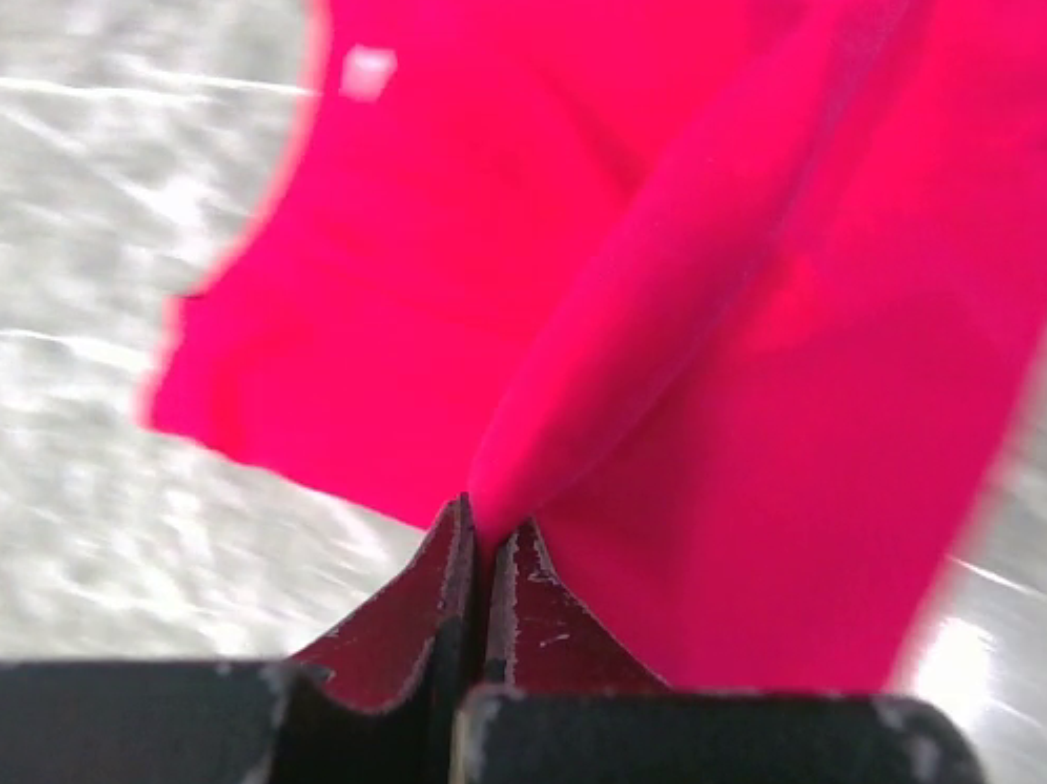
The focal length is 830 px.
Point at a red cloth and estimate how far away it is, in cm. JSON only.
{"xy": [535, 293], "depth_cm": 26.0}
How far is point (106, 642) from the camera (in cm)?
30.7
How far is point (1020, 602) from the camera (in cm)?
23.1
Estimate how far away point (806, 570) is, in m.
0.24
